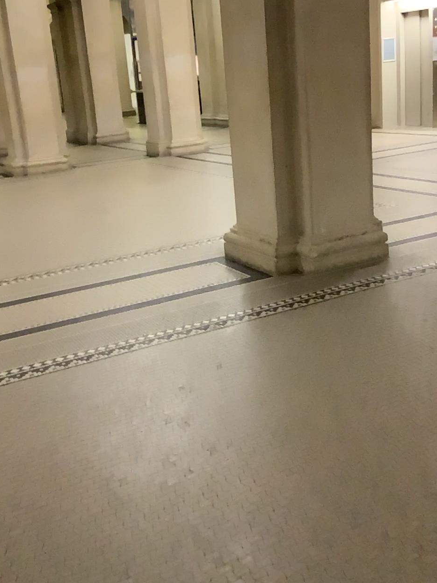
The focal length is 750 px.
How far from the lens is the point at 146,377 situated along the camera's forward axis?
12.5ft

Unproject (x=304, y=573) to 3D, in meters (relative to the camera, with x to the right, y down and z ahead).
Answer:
(0.26, 0.85, 2.29)

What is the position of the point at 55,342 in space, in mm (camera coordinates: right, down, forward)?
(-961, 301, 4420)

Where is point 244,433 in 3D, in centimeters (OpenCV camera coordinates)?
(11, 60, 316)

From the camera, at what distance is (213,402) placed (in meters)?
3.47

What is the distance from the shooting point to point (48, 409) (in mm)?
3544

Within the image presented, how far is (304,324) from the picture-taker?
4.37 m

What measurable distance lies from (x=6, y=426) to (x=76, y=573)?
3.85 feet

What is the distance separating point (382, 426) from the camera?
3115 mm

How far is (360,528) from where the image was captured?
2.48m

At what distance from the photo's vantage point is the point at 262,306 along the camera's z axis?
187 inches

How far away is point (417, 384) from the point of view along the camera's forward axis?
3.47m

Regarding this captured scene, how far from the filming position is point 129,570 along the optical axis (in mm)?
2374
